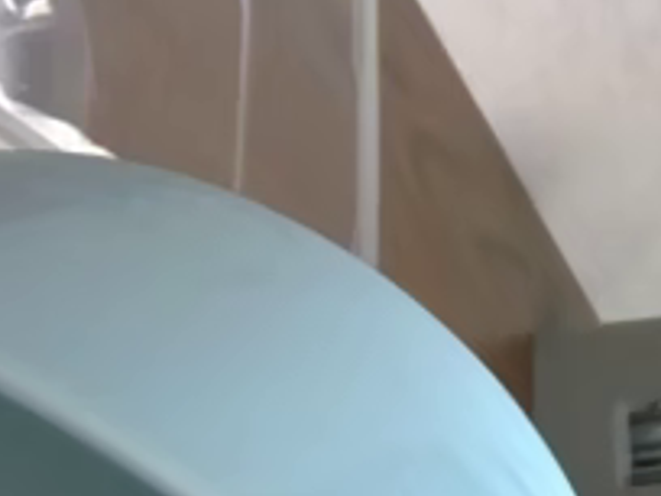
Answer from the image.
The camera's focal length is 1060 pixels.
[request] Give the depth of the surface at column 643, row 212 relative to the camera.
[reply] 79.7 cm.
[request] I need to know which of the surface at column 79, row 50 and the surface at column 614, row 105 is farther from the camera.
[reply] The surface at column 614, row 105 is more distant.
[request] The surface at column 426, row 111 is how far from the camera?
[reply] Around 62.6 cm.
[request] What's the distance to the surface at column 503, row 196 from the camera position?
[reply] Maybe 73.8 cm.
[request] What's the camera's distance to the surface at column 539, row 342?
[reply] Its depth is about 74.5 cm.
